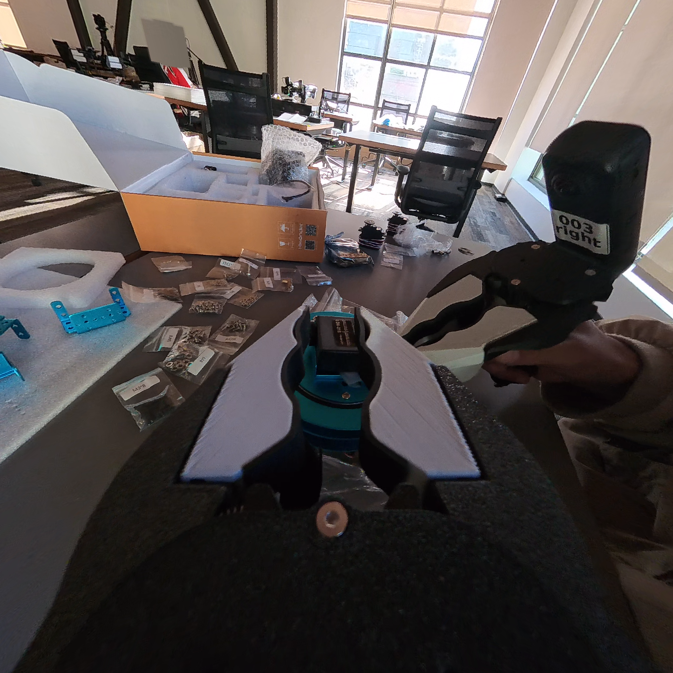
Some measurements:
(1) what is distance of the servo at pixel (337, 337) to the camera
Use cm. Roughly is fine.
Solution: 20 centimetres.
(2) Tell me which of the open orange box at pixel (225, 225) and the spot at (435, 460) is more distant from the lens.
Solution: The open orange box at pixel (225, 225).
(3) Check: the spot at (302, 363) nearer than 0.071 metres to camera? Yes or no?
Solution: No.
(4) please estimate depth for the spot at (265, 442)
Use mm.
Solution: 69 millimetres.
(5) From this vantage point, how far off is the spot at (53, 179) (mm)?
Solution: 2695 millimetres.
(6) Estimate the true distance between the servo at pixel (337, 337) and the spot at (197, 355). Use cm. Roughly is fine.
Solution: 17 centimetres.
